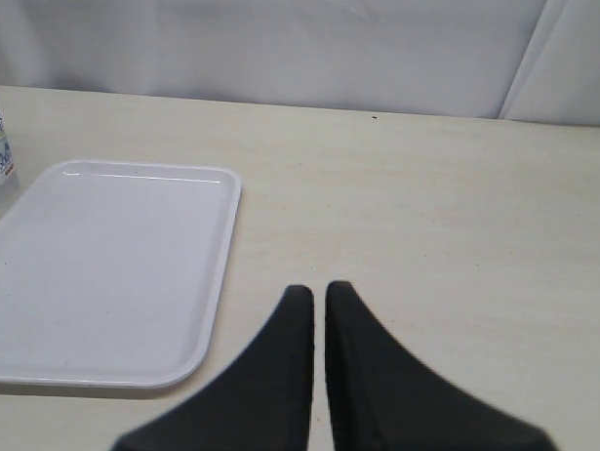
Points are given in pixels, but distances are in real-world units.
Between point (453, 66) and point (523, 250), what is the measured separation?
294mm

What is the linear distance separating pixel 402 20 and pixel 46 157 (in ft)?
1.478

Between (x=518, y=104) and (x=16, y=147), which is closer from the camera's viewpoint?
(x=16, y=147)

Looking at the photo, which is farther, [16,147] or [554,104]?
[554,104]

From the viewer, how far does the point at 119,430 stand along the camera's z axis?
289mm

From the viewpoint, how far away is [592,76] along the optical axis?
61.2 cm

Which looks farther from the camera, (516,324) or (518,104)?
(518,104)

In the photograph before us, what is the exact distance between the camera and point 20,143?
1.831ft

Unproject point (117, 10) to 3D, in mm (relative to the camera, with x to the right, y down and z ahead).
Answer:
(-239, -283, 627)

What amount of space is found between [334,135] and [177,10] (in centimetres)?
26.2

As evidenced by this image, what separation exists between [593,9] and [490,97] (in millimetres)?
148

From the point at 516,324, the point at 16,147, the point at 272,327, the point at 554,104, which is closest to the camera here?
the point at 272,327

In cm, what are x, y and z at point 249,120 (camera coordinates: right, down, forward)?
(-6.8, -14.1, 64.3)

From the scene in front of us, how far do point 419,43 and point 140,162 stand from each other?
14.80 inches

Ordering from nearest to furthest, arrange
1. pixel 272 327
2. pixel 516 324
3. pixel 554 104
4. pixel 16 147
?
pixel 272 327, pixel 516 324, pixel 16 147, pixel 554 104

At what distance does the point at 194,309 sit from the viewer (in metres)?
0.365

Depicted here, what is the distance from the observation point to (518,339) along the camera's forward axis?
0.358 meters

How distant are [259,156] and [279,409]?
51.1cm

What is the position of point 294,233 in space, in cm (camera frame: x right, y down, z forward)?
(-0.5, 0.8, 44.7)

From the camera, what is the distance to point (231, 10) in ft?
2.007

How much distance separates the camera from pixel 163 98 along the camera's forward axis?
68.8 cm

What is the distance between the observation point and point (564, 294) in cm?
40.0

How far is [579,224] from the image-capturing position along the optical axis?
1.577ft
